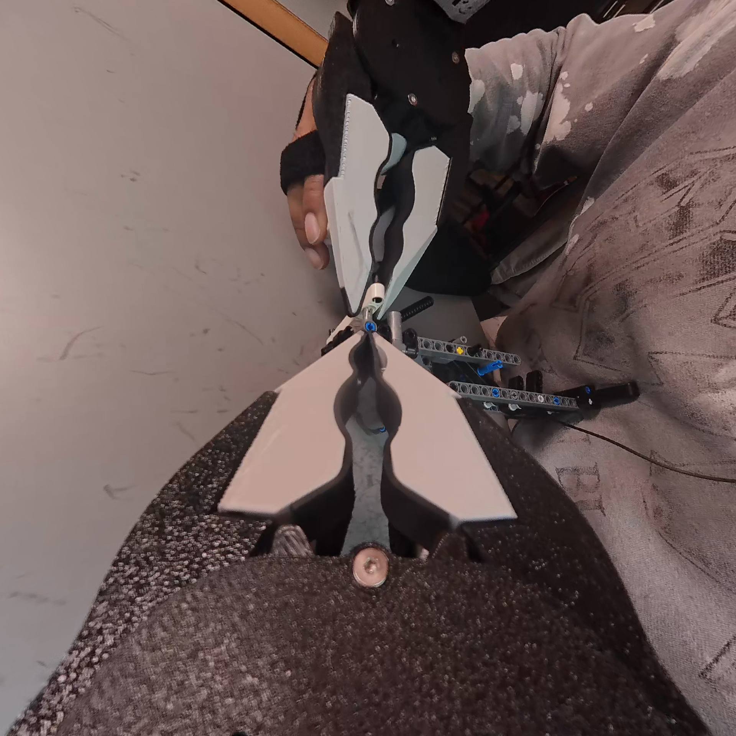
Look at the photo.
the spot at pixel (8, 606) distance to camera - 9 cm
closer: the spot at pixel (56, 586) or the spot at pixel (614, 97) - the spot at pixel (56, 586)
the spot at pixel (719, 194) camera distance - 18 cm
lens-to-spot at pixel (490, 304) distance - 40 cm
